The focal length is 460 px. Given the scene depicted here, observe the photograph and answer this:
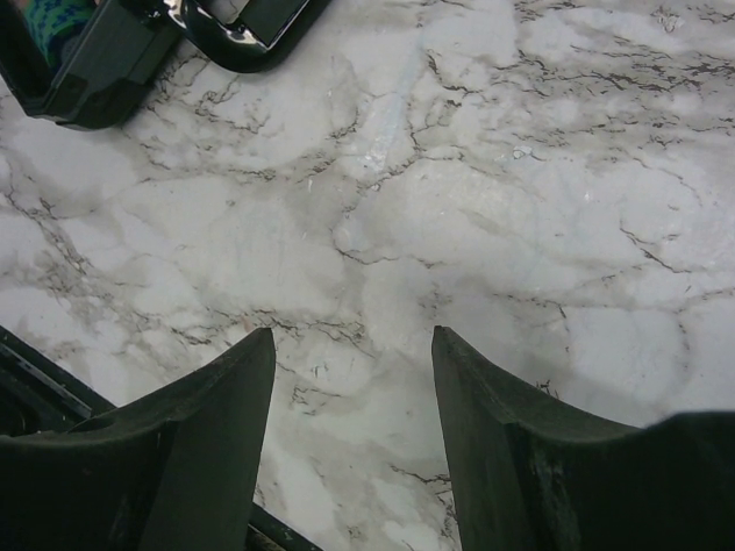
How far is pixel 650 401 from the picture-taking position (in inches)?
6.79

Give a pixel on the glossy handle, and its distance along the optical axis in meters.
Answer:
(247, 30), 0.222 meters

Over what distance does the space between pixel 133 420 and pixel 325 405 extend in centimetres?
16.0

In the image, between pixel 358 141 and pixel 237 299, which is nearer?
pixel 358 141

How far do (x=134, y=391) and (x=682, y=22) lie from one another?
333 millimetres

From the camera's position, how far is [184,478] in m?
0.077

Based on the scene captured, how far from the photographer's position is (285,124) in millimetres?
238

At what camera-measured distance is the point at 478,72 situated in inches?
7.78

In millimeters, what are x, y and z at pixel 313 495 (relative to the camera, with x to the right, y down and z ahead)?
(-28, 114, 234)

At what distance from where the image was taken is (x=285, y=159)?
9.37 inches

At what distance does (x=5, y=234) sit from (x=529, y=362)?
1.229 feet

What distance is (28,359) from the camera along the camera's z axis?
1.085 ft

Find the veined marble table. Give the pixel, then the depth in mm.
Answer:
[485, 172], 197 mm

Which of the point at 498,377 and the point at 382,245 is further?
the point at 382,245

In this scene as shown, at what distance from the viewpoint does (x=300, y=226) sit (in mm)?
235

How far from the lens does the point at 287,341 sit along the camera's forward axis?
238mm

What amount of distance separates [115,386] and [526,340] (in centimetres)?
25.4

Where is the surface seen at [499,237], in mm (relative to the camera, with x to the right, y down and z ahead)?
(56, -16, 195)

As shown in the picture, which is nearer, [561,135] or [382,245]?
[561,135]
